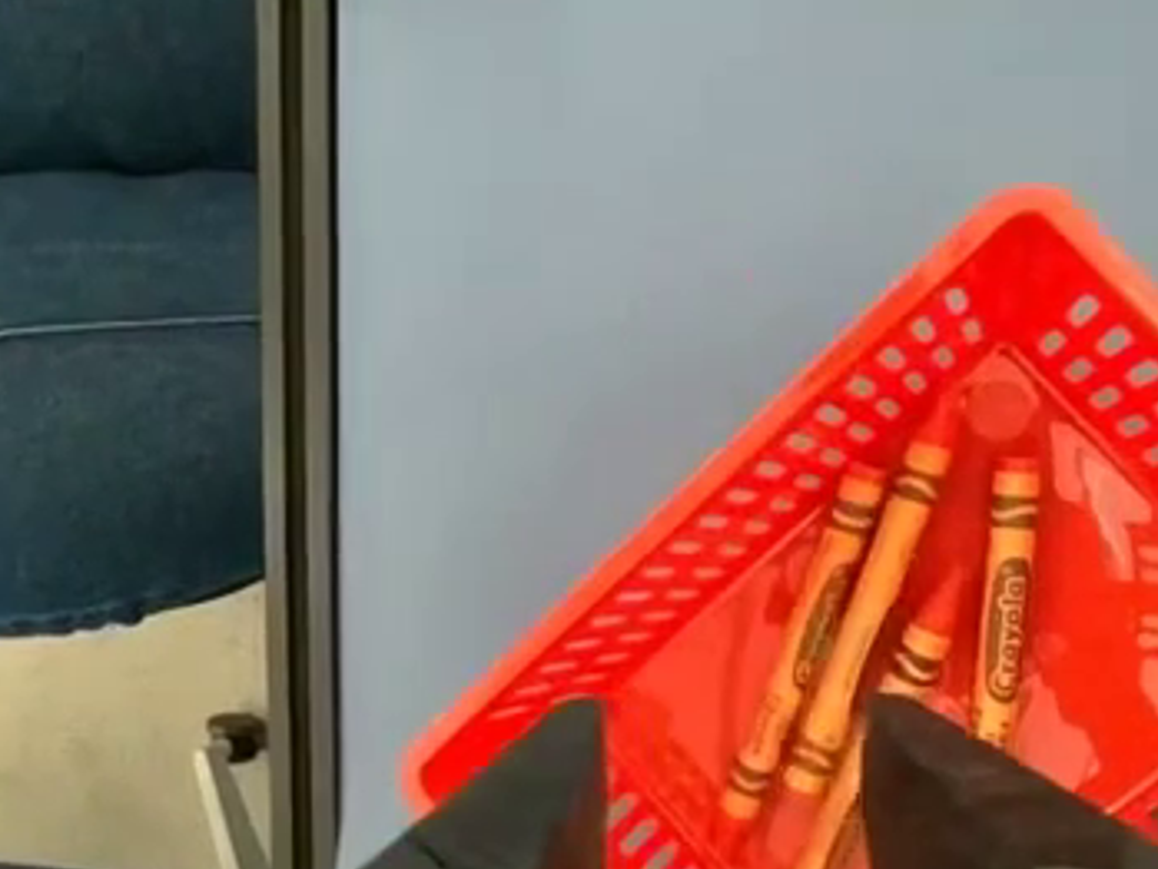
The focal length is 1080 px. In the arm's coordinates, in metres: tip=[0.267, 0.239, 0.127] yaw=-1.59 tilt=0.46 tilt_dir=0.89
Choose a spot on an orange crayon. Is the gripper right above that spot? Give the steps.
Orange crayon: at (924, 645)
Where the gripper would land: (909, 605)
Error right in the picture: about 0.003 m
Error up in the picture: about -0.008 m
Picture right, in the arm's axes = (cos(yaw), sin(yaw)) = (cos(-1.59), sin(-1.59)) = (-0.019, -1.000)
Picture up, in the arm's axes = (-sin(yaw), cos(yaw)) = (1.000, -0.019)
Move = error right * picture right + error up * picture up = 0.003 * (-0.019, -1.000) + (-0.008) * (1.000, -0.019) = (-0.008, -0.003) m
New position = tip + move = (0.267, 0.239) + (-0.008, -0.003) = (0.259, 0.236) m
Distance to move = sqrt((-0.008)^2 + (-0.003)^2) = 0.009 m
Lined up (within 0.02 m)? 0.009 < 0.02, so yes
